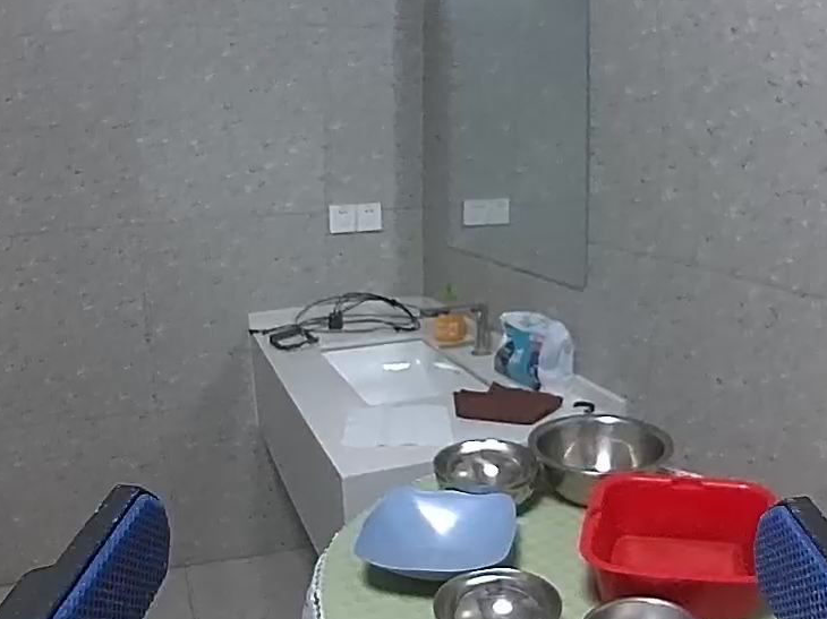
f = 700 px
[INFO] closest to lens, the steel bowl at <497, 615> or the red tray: The steel bowl
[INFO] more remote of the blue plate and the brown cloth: The brown cloth
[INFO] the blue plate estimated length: 18 centimetres
